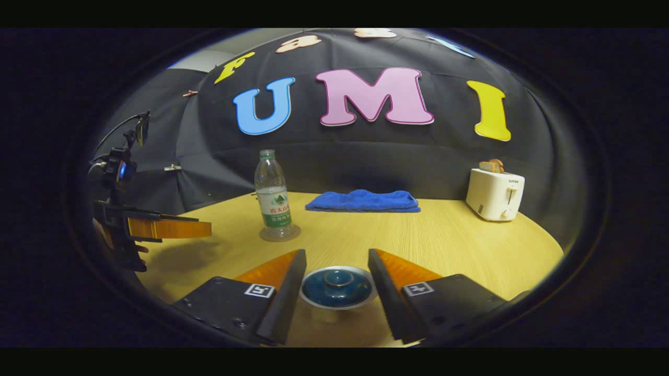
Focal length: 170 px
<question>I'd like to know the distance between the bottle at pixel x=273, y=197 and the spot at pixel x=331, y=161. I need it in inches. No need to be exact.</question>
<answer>I get 13 inches.</answer>
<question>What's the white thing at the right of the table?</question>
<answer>It is a toaster with bread sticking out of the top.</answer>
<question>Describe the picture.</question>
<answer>A fisheye view shows a gripper's jaws around a blue lidded bowl on a wooden table, with other household items and colourful letters on a black cloth behind.</answer>
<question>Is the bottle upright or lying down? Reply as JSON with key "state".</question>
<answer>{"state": "upright"}</answer>
